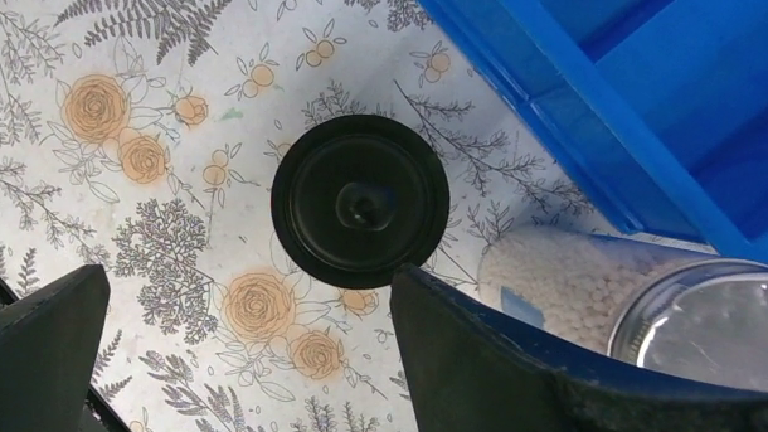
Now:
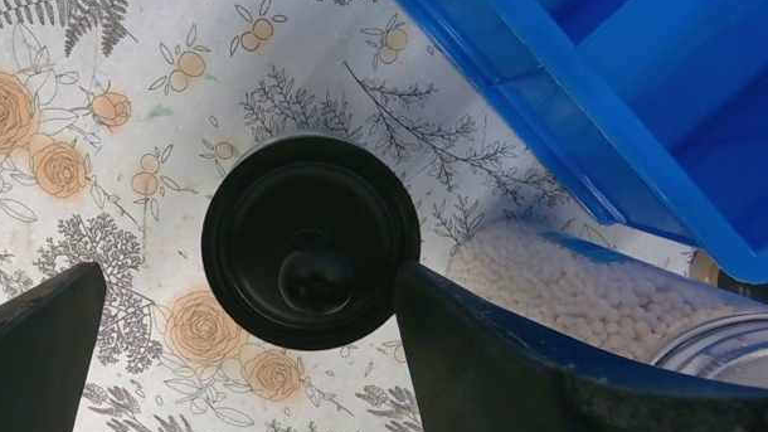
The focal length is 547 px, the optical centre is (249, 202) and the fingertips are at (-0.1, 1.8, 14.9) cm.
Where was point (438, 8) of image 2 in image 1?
[478, 36]
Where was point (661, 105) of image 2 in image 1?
[679, 128]
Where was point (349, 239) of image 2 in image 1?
[393, 195]
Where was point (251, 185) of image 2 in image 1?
[304, 161]
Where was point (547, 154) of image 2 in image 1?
[571, 165]
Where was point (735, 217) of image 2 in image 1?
[738, 217]
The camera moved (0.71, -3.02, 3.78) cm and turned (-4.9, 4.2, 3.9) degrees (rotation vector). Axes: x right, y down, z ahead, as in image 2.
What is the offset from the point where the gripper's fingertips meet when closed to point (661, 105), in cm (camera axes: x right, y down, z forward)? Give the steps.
Same point in image 1: (679, 128)
Lens distortion: small
Without the rotation = (679, 128) rotated by (4.9, -4.2, -3.9) degrees = (617, 58)
Disparity in y = 58 - 105 = -47 px
Pixels from centre = 58 - 202 = -144 px
Depth = (focal length * move down - pixels from centre * move ahead) / disparity = (547 * (-3.02) - (-144) * 3.78) / (-47) = (-1651.94 - (-544.32)) / (-47) = -1107.62 / (-47) = 23.6 cm
Right of the camera ≈ 18.1 cm
Down from the camera ≈ -4.3 cm
Offset = (right, down, depth) - fingertips = (18.1, -4.3, 23.6) - (-0.1, 1.8, 14.9) = (18.2, -6.1, 8.7) cm
Would closing now pinch that exact spot? no
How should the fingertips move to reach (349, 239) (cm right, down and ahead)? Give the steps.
Same point in image 1: (393, 195)
Lens distortion: small
Without the rotation = (393, 195) rotated by (4.9, -4.2, -3.9) degrees = (349, 140)
Disparity in y = 140 - 239 = -99 px
Pixels from centre = 140 - 202 = -62 px
Depth = (focal length * move down - pixels from centre * move ahead) / disparity = (547 * (-3.02) - (-62) * 3.78) / (-99) = (-1651.94 - (-234.36)) / (-99) = -1417.58 / (-99) = 14.3 cm
Right of the camera = (x - centre x) * depth / focal length = (349 - 249) * 14.3 / 547 = 2.6 cm
Down from the camera = (y - centre y) * depth / focal length = (239 - 202) * 14.3 / 547 = 1.0 cm
Offset = (right, down, depth) - fingertips = (2.6, 1.0, 14.3) - (-0.1, 1.8, 14.9) = (2.7, -0.8, -0.6) cm
Would closing now pinch that exact spot? maybe
